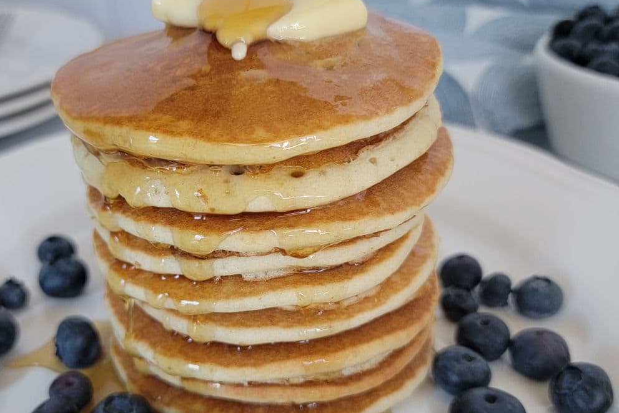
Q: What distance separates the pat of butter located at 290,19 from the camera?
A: Close to 10.0 inches.
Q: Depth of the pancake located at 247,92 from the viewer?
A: The depth is 9.6 inches.
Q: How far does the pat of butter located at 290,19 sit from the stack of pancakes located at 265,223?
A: About 2.0 inches, straight-line.
